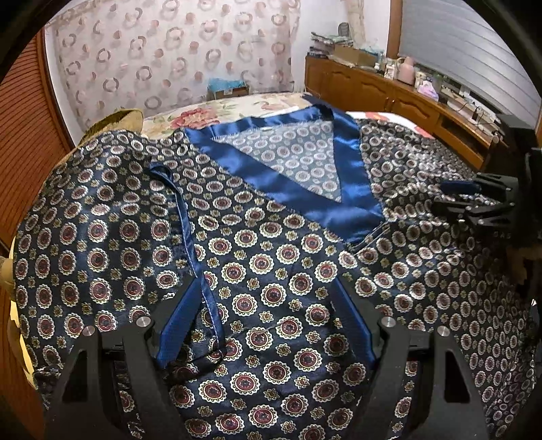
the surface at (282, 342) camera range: 4.4 in.
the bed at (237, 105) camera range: 43.5 in.
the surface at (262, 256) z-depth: 5.8 in.
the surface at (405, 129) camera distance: 11.1 in.
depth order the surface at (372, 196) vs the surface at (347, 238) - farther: The surface at (372, 196).
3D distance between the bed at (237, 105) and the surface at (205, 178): 44.9 in.
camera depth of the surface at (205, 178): 7.8 in.
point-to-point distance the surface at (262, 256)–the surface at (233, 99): 53.7 in.
